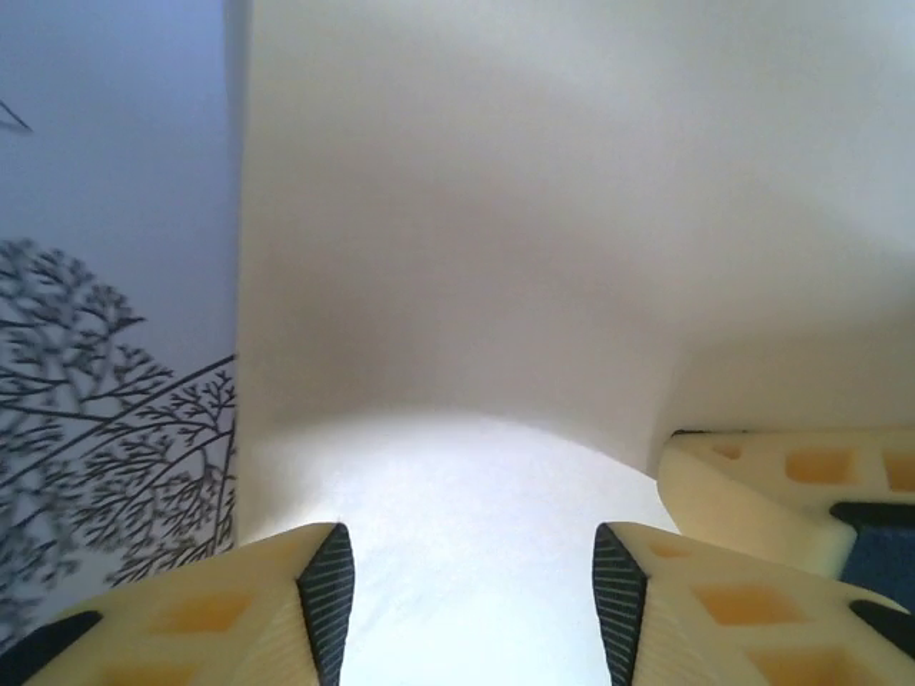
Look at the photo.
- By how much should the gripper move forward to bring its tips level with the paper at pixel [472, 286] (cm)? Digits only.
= 4.6
